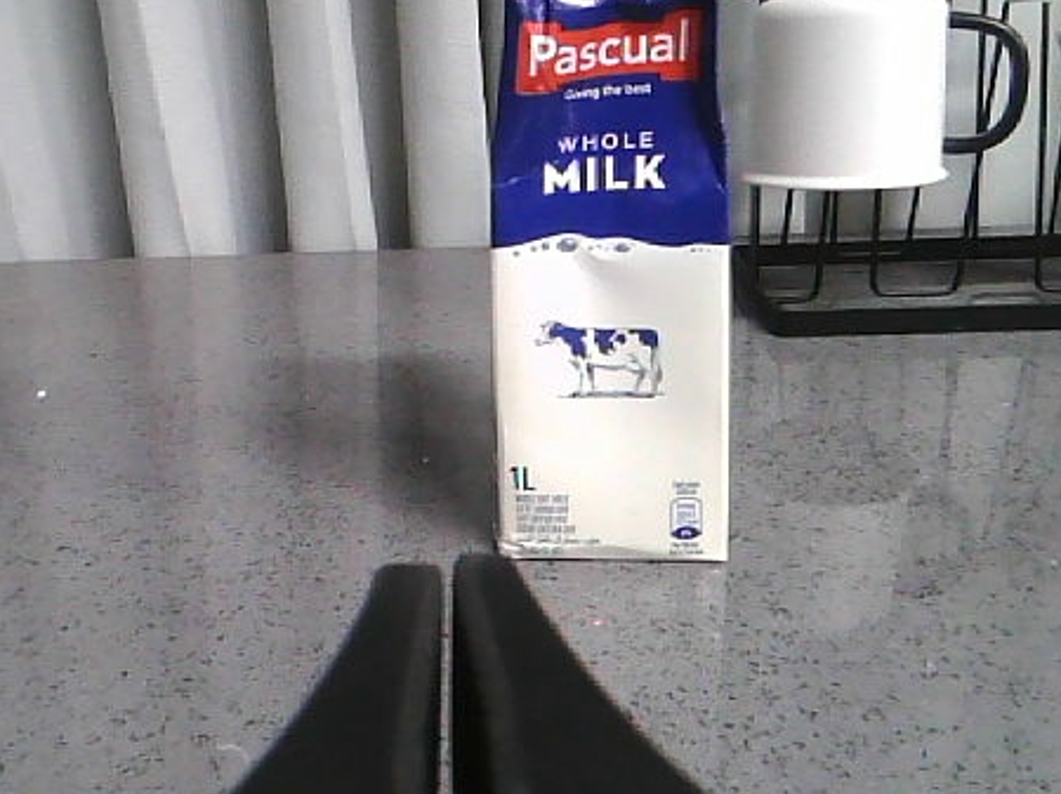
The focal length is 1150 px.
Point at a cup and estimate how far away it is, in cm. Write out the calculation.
Pixel: (852, 78)
Endpoints: (755, 89), (1024, 89)
Apparent size = 1024 - 755 = 269 px
Actual size ≈ 12.2 cm
Distance from the camera = focal length × actual size / apparent size = 1150 × 12.2 / 269 = 52.2 cm
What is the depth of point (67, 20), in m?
0.764
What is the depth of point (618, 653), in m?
0.333
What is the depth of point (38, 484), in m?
0.458
